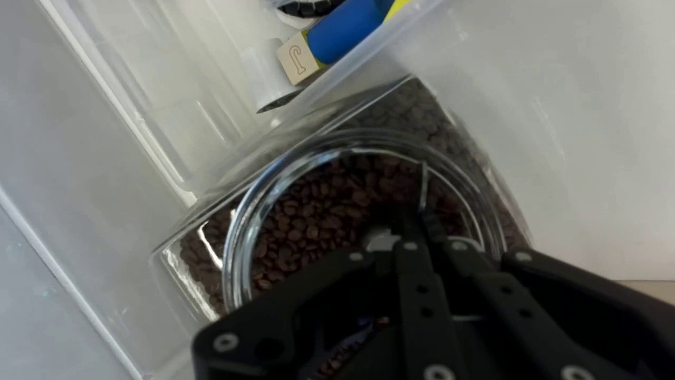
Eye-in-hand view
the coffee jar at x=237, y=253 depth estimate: 157 millimetres
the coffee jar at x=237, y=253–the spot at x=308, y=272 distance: 56 millimetres
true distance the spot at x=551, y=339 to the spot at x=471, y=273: 32 millimetres
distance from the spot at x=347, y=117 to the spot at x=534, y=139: 138 millimetres
